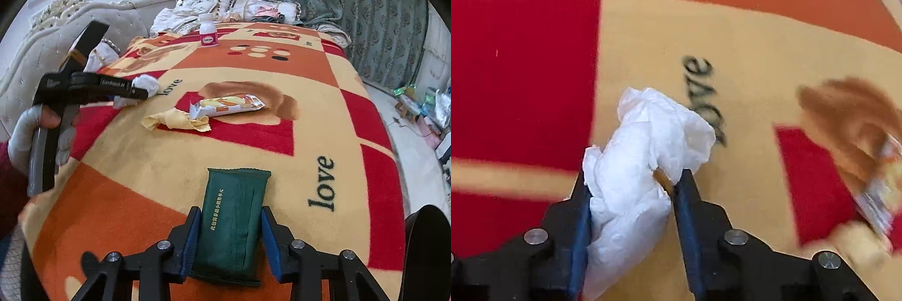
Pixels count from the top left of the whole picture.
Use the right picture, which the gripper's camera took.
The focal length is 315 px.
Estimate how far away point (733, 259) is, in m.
0.072
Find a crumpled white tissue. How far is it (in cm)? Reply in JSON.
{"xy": [639, 174], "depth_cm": 10.0}
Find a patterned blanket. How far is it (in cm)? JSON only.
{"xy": [486, 57], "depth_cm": 15.9}
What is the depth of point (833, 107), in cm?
17.8
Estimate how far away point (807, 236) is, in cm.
13.2
